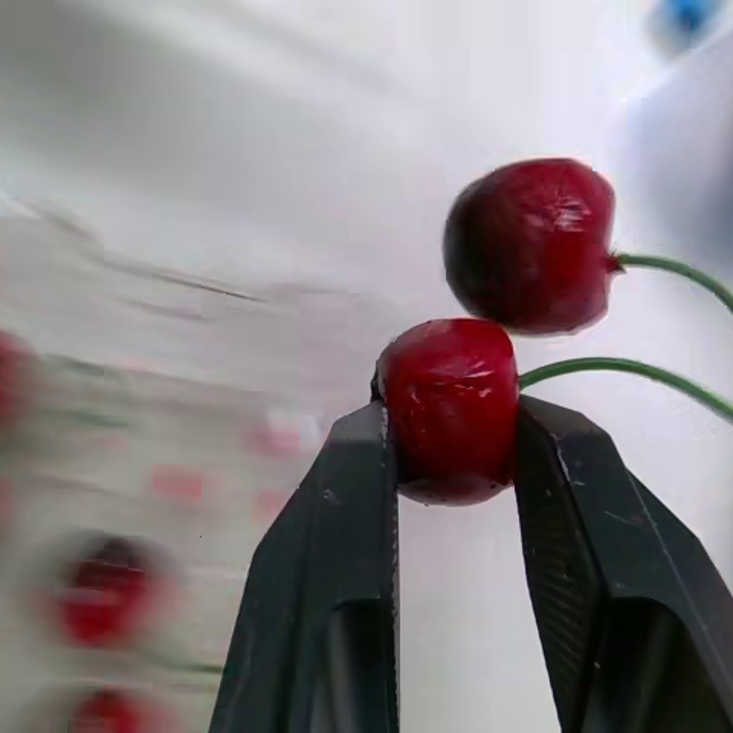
Looking at the picture, what's the actual width of the glossy red cherry seen at column 530, row 266?
I'd say 2.6 centimeters.
Say the depth of the glossy red cherry seen at column 530, row 266.
Looks like 9.0 centimeters.
